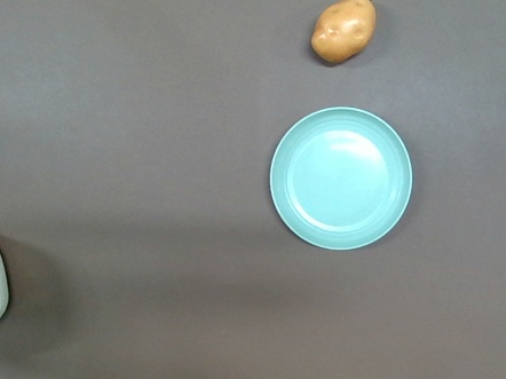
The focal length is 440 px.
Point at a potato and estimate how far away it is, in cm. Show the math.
Location: (344, 28)
Endpoints: (314, 47), (375, 11)
Size in pixels = sqrt((375 - 314)^2 + (47 - 11)^2) = 71 px
Actual size: about 8.9 cm
Distance = focal length * actual size / size in pixels = 440 * 8.9 / 71 = 55.2 cm
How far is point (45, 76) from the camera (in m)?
0.62
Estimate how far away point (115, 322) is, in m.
0.69
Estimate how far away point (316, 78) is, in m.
0.61
